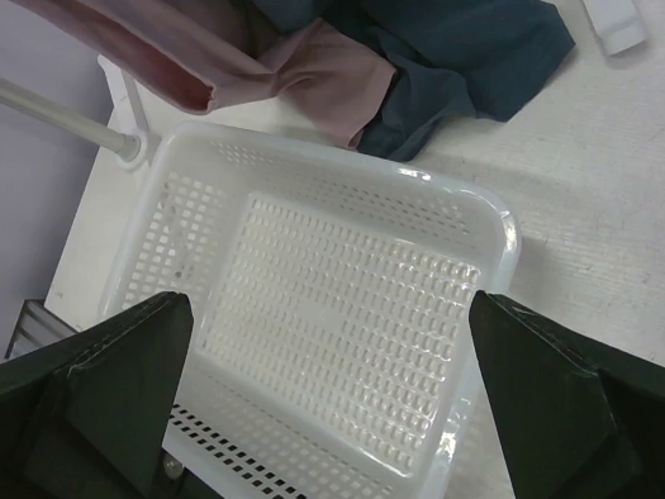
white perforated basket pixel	507,229
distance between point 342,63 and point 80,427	17.6 in
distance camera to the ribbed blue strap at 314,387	not in this picture
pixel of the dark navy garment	460,20
